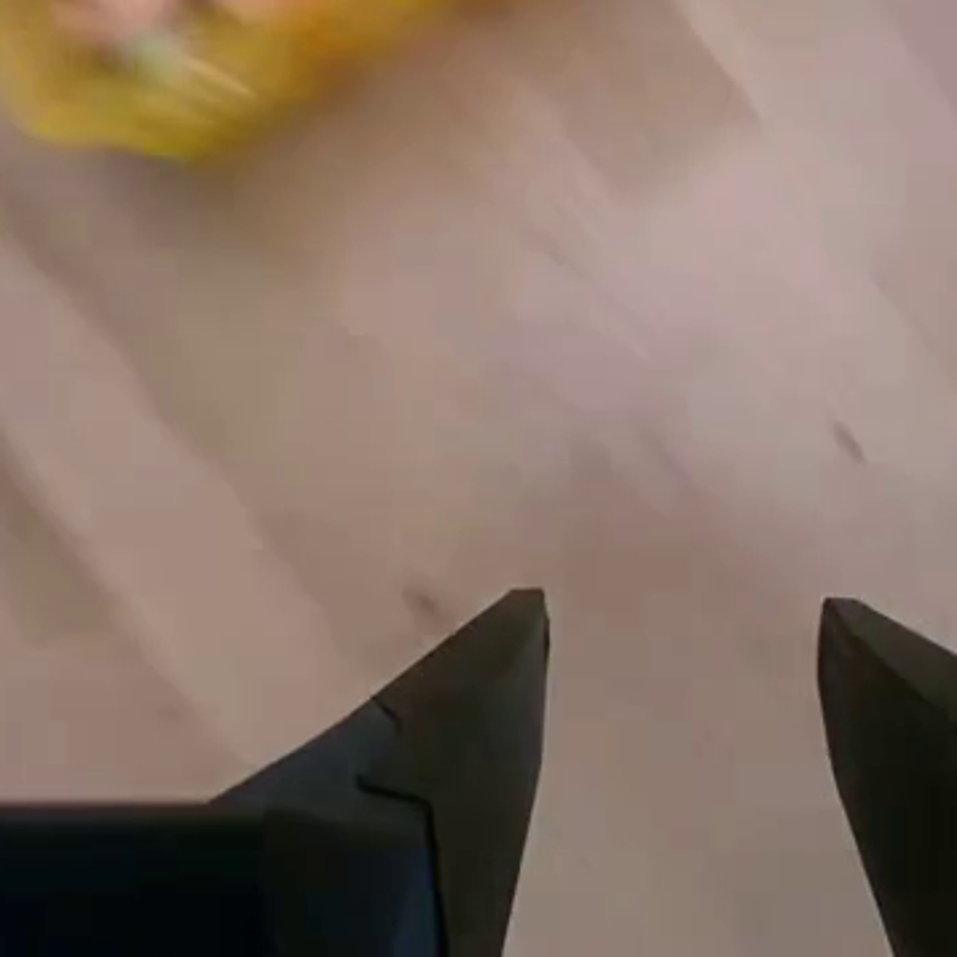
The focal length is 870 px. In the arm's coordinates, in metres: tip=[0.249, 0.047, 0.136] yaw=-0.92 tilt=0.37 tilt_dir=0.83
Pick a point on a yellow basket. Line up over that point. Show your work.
Yellow basket: pixel (151, 71)
Spot straight below the gripper: (682, 551)
Gap right in the picture ≈ -0.143 m
Gap up in the picture ≈ 0.129 m
Picture right, in the arm's axes = (cos(yaw), sin(yaw)) = (cos(-0.92), sin(-0.92)) = (0.606, -0.796)
Picture up, in the arm's axes = (-sin(yaw), cos(yaw)) = (0.796, 0.606)
Move = gap right * picture right + gap up * picture up = -0.143 * (0.606, -0.796) + 0.129 * (0.796, 0.606) = (0.016, 0.192) m
Goal = tip + move = (0.249, 0.047) + (0.016, 0.192) = (0.265, 0.239) m
Length of the move = sqrt(0.016^2 + 0.192^2) = 0.193 m
Lined up before moving (within 0.02 m)? 0.193 >= 0.02, so no
